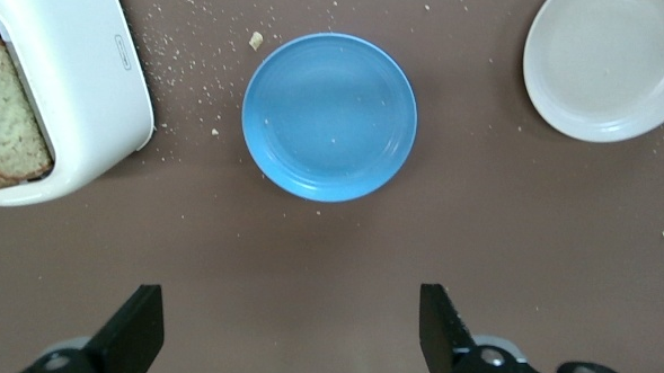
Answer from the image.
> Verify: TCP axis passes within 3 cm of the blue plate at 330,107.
No
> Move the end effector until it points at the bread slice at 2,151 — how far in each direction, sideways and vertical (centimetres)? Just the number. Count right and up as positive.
-23.9, 2.9
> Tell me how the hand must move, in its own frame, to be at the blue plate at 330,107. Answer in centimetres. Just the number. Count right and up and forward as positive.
2.2, 5.6, 35.2
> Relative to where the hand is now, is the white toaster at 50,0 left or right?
left
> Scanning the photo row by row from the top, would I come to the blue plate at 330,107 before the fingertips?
Yes
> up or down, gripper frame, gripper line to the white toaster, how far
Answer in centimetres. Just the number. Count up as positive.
15.2
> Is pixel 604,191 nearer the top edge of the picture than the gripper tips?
Yes
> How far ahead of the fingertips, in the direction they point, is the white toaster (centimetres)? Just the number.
21.3
